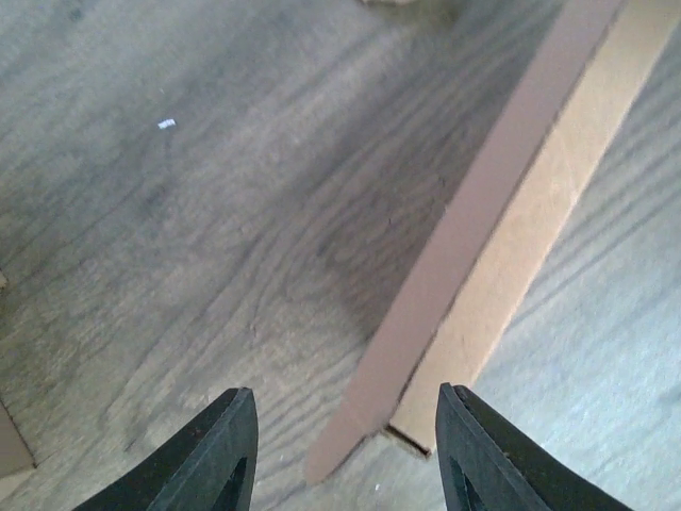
Input: So is the surface at x=225, y=312 further from the camera than 10 cm, would you say? Write 1 for yes and 0 for no.
Output: 1
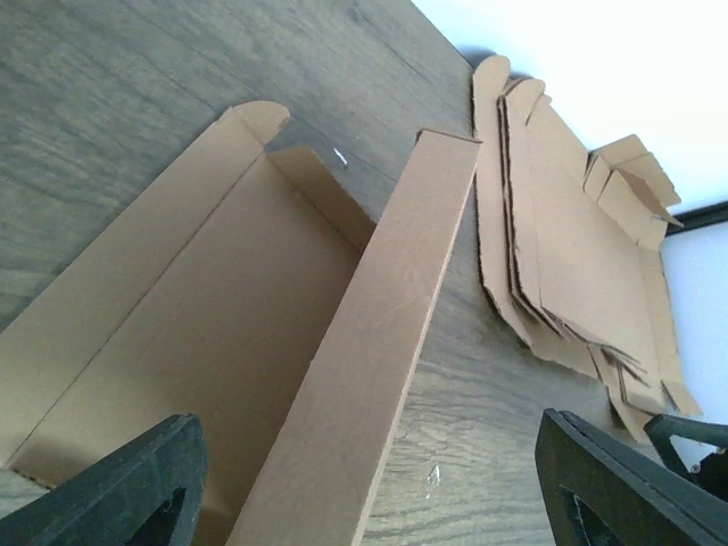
Input: So is the surface at x=667, y=365 further from the camera than 160 cm, would you say? Write 1 for yes and 0 for no.
Output: 0
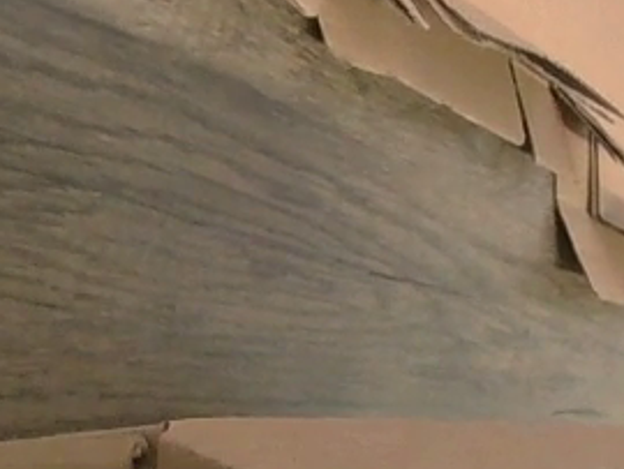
Input: So is the surface at x=183, y=220 further from the camera than 63 cm, would you say? Write 1 for yes and 0 for no.
Output: 0
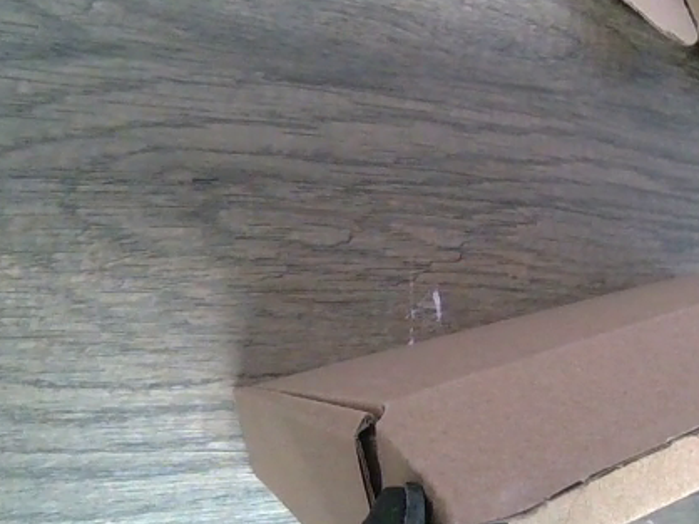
Input: So is the surface at x=315, y=317 further from the camera than 11 cm, would you say? Write 1 for yes and 0 for no.
Output: 1
